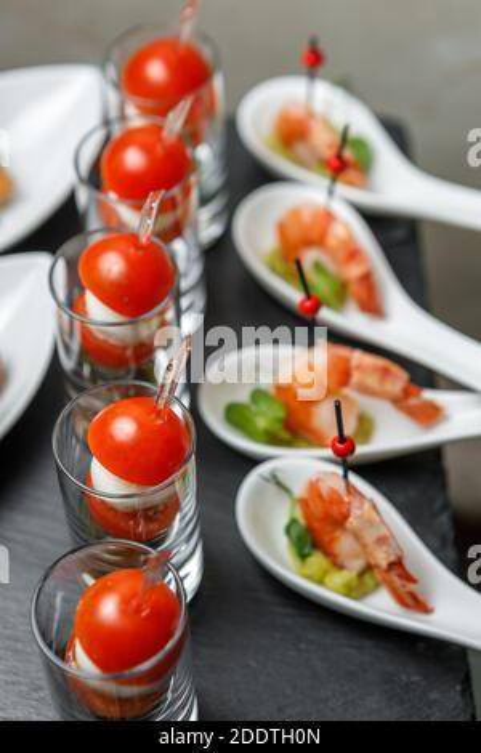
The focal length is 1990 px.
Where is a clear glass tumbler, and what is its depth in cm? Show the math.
Pixel: (196, 122)
Endpoints: (137, 26), (226, 225)
Apparent span = sqrt((226 - 137)^2 + (225 - 26)^2) = 218 px
Physical span: about 8.4 cm
Depth = focal length * physical span / apparent span = 1990 * 8.4 / 218 = 76.7 cm
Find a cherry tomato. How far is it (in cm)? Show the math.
Pixel: (125, 620)
Endpoints: (82, 646), (172, 591)
Apparent span = sqrt((172 - 82)^2 + (646 - 591)^2) = 105 px
Physical span: about 3.0 cm
Depth = focal length * physical span / apparent span = 1990 * 3.0 / 105 = 56.9 cm
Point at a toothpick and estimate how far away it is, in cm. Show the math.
Pixel: (342, 438)
Endpoints: (337, 401), (347, 489)
Apparent span = sqrt((347 - 337)^2 + (489 - 401)^2) = 89 px
Physical span: about 2.8 cm
Depth = focal length * physical span / apparent span = 1990 * 2.8 / 89 = 62.6 cm
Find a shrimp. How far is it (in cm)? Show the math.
Pixel: (356, 382)
Endpoints: (282, 402), (419, 386)
Apparent span = sqrt((419 - 282)^2 + (402 - 386)^2) = 138 px
Physical span: about 4.8 cm
Depth = focal length * physical span / apparent span = 1990 * 4.8 / 138 = 69.2 cm
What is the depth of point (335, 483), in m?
0.650
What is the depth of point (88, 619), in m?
0.575
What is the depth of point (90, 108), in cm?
81.3
